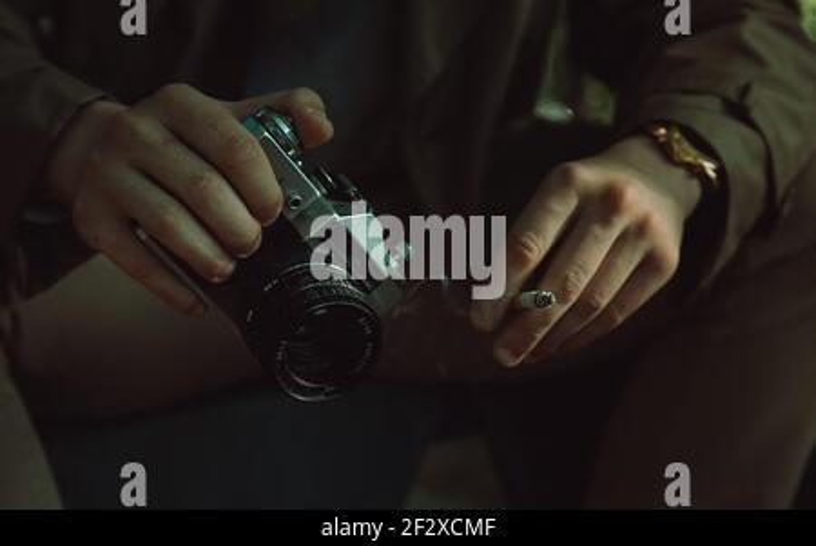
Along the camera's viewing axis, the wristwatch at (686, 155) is 101 centimetres out.
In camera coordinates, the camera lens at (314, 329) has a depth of 94 centimetres.
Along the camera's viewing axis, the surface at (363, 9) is 104 centimetres out.
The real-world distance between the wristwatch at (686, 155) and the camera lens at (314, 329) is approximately 22 centimetres.
